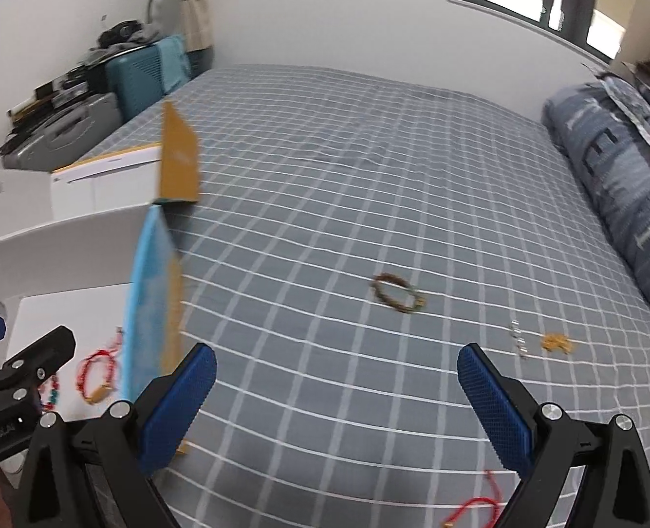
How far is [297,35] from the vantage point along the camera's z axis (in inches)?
36.06

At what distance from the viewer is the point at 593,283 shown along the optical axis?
38.4 cm

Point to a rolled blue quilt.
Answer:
(639, 201)

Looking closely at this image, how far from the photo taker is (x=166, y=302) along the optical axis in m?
0.28

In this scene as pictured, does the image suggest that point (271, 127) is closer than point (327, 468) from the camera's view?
No

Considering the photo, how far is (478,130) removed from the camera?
0.76m

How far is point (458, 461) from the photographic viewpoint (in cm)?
22.0

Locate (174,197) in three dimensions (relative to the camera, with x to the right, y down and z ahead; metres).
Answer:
(-0.189, -0.082, 0.334)

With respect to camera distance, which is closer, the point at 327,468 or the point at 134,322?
the point at 134,322

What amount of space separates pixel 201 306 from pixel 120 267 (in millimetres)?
125

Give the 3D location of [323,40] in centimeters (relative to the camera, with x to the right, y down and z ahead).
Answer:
(-1.8, -85.1, 90.9)

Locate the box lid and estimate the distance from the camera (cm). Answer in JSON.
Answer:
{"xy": [178, 161], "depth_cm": 34.8}

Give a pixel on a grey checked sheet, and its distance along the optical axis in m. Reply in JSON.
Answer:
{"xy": [380, 166], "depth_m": 0.602}

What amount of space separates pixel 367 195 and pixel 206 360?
1.521ft

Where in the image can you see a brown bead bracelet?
(398, 294)

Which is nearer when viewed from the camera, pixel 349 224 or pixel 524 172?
pixel 349 224

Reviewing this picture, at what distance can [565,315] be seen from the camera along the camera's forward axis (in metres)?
0.34

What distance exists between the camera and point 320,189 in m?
0.52

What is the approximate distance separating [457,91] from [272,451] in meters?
1.18

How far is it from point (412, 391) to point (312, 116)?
755 millimetres

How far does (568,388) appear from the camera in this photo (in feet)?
0.85

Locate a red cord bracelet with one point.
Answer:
(466, 526)
